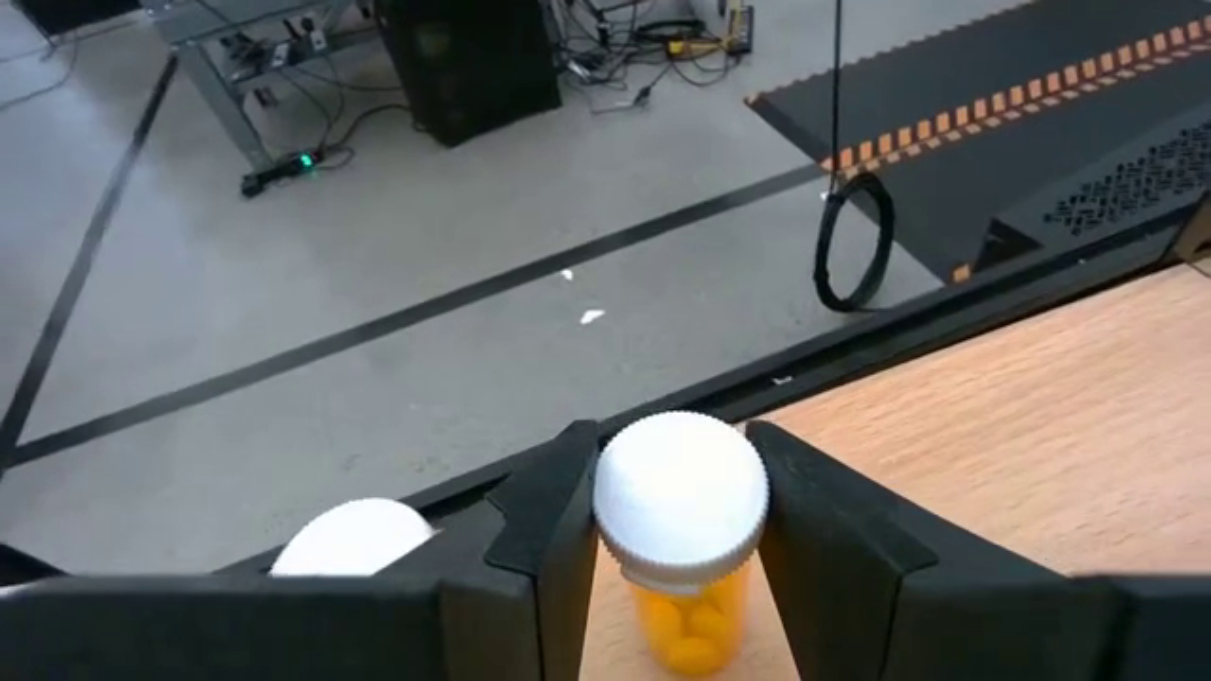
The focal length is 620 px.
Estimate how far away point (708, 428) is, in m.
0.09
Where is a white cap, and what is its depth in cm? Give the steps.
Position in the image: (678, 485)
Endpoints: (680, 413), (680, 591)
Size in the image = 591 − 413 = 178 px
True size ≈ 2.5 cm
Depth = focal length × true size / size in the image = 620 × 2.5 / 178 = 8.7 cm
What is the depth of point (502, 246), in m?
1.66
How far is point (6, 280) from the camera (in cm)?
197.9
